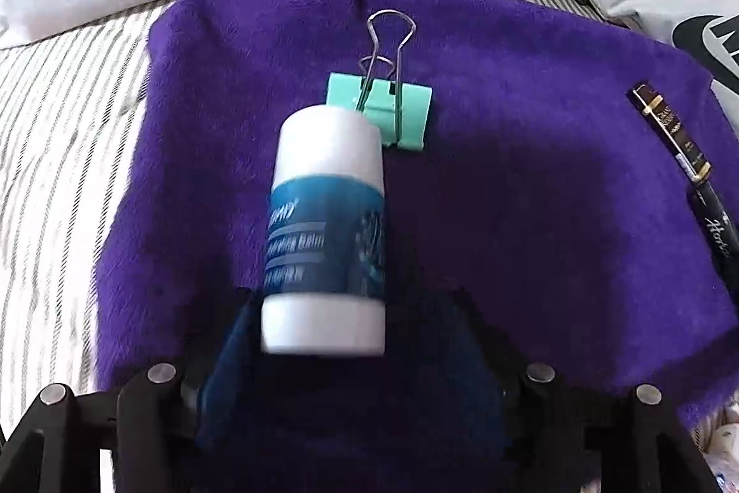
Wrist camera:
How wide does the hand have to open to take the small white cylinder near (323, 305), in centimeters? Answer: The small white cylinder near (323, 305): about 3.3 centimeters.
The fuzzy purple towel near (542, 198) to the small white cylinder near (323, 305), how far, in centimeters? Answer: 11.4 centimeters or so.
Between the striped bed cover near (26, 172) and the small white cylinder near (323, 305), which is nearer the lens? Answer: The closer one is the small white cylinder.
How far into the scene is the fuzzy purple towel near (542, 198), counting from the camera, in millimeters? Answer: The depth is 159 millimeters.
